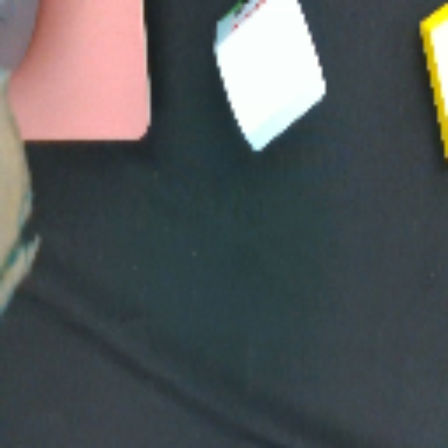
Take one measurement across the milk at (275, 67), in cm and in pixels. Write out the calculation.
Physical size ≈ 5.4 cm
Endpoints: (226, 84), (316, 54)
Apparent size = √((316 − 226)² + (84 − 54)²) = 95 px
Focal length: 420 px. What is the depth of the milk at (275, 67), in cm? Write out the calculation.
Depth = focal length × physical size / apparent size = 420 × 5.4 / 95 = 23.9 cm
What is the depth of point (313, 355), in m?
0.391
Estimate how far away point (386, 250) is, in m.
0.358
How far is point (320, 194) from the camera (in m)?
0.343
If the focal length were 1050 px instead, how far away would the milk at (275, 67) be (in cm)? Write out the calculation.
Depth = focal length × physical size / apparent size = 1050 × 5.4 / 95 = 59.7 cm
